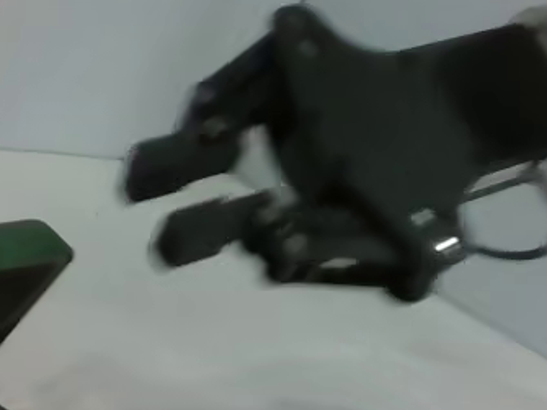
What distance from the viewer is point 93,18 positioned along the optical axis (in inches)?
26.36

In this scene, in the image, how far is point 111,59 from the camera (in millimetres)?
708

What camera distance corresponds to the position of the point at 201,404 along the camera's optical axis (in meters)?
0.439

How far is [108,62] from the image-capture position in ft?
2.315

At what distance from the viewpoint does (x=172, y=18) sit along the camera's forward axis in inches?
29.45

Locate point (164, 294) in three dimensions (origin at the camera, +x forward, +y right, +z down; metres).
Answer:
(0.548, -0.061, 0.050)

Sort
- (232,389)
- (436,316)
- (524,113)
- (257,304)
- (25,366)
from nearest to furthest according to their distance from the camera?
(524,113) < (25,366) < (232,389) < (257,304) < (436,316)

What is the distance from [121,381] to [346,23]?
21.49 inches

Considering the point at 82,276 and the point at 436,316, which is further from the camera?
the point at 436,316

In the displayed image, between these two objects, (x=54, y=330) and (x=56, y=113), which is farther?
(x=56, y=113)

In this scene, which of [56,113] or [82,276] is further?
[56,113]

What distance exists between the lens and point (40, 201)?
1.954 feet

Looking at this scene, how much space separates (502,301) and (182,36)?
34.5 cm

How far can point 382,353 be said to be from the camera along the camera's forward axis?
0.640 m

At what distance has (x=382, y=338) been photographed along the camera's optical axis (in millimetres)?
672

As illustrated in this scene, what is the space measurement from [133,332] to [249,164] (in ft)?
1.517

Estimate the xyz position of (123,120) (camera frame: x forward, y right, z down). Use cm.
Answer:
(75.8, -11.5, -6.5)

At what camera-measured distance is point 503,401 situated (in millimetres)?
664

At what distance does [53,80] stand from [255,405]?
0.988 feet

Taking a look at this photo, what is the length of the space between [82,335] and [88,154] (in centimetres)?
31.7

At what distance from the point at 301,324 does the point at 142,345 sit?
0.547 ft

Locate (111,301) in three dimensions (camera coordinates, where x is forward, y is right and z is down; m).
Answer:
(0.503, -0.082, 0.049)

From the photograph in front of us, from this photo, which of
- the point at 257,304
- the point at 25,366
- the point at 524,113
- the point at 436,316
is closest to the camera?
the point at 524,113
